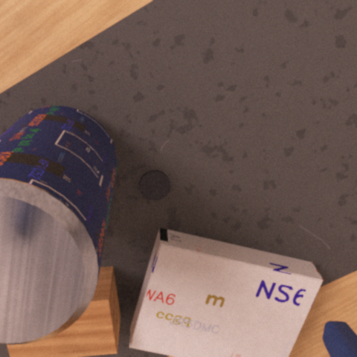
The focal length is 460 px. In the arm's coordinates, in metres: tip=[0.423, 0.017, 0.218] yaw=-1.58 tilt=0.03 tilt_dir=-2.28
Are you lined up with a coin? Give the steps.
Coin: at (155, 185)
Where the gripper would land: (148, 159)
Gap right in the picture ≈ 0.003 m
Gap up in the picture ≈ -0.015 m
Picture right, in the arm's axes = (cos(yaw), sin(yaw)) = (cos(-1.58), sin(-1.58)) = (-0.009, -1.000)
Picture up, in the arm's axes = (-sin(yaw), cos(yaw)) = (1.000, -0.009)
Move = gap right * picture right + gap up * picture up = 0.003 * (-0.009, -1.000) + (-0.015) * (1.000, -0.009) = (-0.015, -0.003) m
New position = tip + move = (0.423, 0.017) + (-0.015, -0.003) = (0.408, 0.014) m
Length of the move = sqrt((-0.015)^2 + (-0.003)^2) = 0.015 m
Lined up (within 0.02 m)? 0.015 < 0.02, so yes
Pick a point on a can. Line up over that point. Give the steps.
Can: at (20, 229)
Where the gripper would land: (148, 159)
Gap right in the picture ≈ -0.043 m
Gap up in the picture ≈ 0.017 m, after correcting for the viewing angle (in raw pixels, the point is below the landing spot)
Picture right, in the arm's axes = (cos(yaw), sin(yaw)) = (cos(-1.58), sin(-1.58)) = (-0.009, -1.000)
Picture up, in the arm's axes = (-sin(yaw), cos(yaw)) = (1.000, -0.009)
Move = gap right * picture right + gap up * picture up = -0.043 * (-0.009, -1.000) + 0.017 * (1.000, -0.009) = (0.017, 0.043) m
New position = tip + move = (0.423, 0.017) + (0.017, 0.043) = (0.440, 0.060) m
Length of the move = sqrt(0.017^2 + 0.043^2) = 0.046 m
Lined up before the move (within 0.02 m)? 0.046 >= 0.02, so no
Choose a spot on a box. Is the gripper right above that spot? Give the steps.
Box: at (221, 300)
Where the gripper would land: (148, 159)
Gap right in the picture ≈ 0.045 m
Gap up in the picture ≈ -0.082 m
Picture right, in the arm's axes = (cos(yaw), sin(yaw)) = (cos(-1.58), sin(-1.58)) = (-0.009, -1.000)
Picture up, in the arm's axes = (-sin(yaw), cos(yaw)) = (1.000, -0.009)
Move = gap right * picture right + gap up * picture up = 0.045 * (-0.009, -1.000) + (-0.082) * (1.000, -0.009) = (-0.082, -0.044) m
New position = tip + move = (0.423, 0.017) + (-0.082, -0.044) = (0.341, -0.027) m
Length of the move = sqrt((-0.082)^2 + (-0.044)^2) = 0.093 m
Lined up (within 0.02 m)? 0.093 >= 0.02, so no
